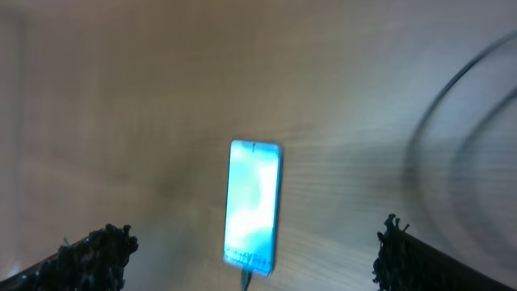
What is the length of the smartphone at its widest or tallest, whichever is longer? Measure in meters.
close to 0.171 m
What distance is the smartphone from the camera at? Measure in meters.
Somewhere near 0.345 m.
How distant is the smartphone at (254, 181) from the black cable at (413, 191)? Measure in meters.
roughly 0.181 m
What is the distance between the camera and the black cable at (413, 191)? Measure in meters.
I'd estimate 0.264 m.
